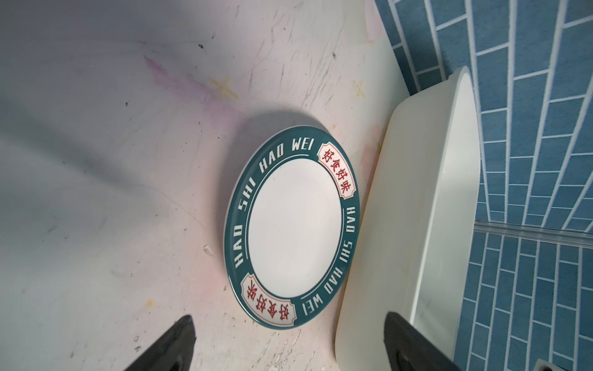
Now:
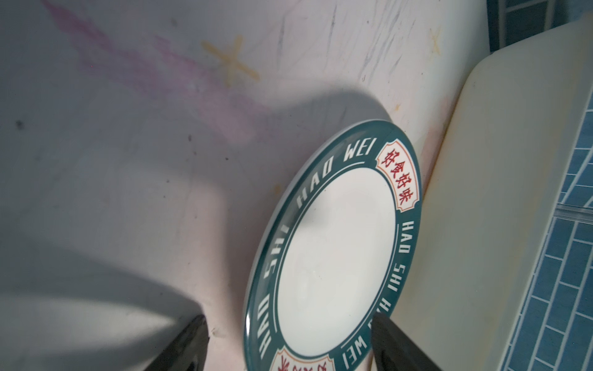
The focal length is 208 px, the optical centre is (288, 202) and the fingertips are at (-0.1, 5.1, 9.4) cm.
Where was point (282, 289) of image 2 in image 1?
[251, 228]
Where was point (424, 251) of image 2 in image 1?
[367, 234]
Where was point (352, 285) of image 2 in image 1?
[308, 249]
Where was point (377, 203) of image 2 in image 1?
[323, 189]
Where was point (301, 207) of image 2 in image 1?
[263, 172]
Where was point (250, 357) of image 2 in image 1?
[228, 261]
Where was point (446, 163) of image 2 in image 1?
[379, 170]
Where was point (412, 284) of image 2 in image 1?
[360, 260]
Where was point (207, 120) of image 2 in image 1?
[209, 115]
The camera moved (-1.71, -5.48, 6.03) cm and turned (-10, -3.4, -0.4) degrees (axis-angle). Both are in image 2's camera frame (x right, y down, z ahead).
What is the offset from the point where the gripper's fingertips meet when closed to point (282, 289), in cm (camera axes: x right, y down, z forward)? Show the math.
Same point in image 1: (251, 228)
Lens distortion: small
With the camera's turn undone = (251, 228) rotated by (10, 3.4, 0.4) degrees = (264, 191)
Disparity in y = 191 - 289 = -98 px
Pixels from centre = 191 - 202 = -11 px
Depth = (focal length * move down - pixels from centre * move ahead) / disparity = (208 * (-5.48) - (-11) * 6.03) / (-98) = (-1139.84 - (-66.33)) / (-98) = -1073.51 / (-98) = 11.0 cm
Right of the camera ~ -0.3 cm
Down from the camera ~ 4.2 cm
From the fingertips = (right, down, depth) - fingertips = (-0.3, 4.2, 11.0) - (-0.1, 5.1, 9.4) = (-0.2, -0.9, 1.6) cm
Is that point where the fingertips would close? no
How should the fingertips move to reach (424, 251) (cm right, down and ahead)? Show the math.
Same point in image 1: (367, 234)
Lens distortion: small
With the camera's turn undone = (367, 234) rotated by (10, 3.4, 0.4) degrees = (380, 198)
Disparity in y = 198 - 251 = -53 px
Pixels from centre = 198 - 202 = -4 px
Depth = (focal length * move down - pixels from centre * move ahead) / disparity = (208 * (-5.48) - (-4) * 6.03) / (-53) = (-1139.84 - (-24.12)) / (-53) = -1115.72 / (-53) = 21.1 cm
Right of the camera ~ 13.9 cm
Down from the camera ~ 4.6 cm
From the fingertips = (right, down, depth) - fingertips = (13.9, 4.6, 21.1) - (-0.1, 5.1, 9.4) = (14.0, -0.5, 11.7) cm
Is that point where the fingertips would close? no
